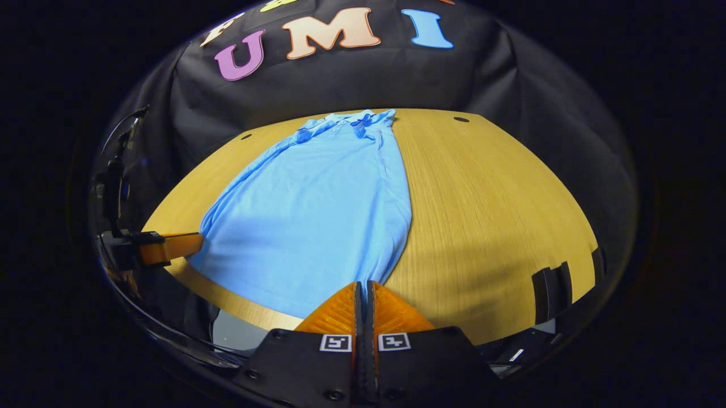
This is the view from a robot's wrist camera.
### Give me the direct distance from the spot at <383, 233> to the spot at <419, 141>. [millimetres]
Approximately 276 mm

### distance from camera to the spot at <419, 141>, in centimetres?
Approximately 36.3 cm

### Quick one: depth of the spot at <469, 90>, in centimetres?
Approximately 50.3 cm

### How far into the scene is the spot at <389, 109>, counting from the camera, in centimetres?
Approximately 62.3 cm

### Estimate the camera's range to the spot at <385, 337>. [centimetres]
Approximately 6.4 cm

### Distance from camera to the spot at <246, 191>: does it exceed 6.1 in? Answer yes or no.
Yes

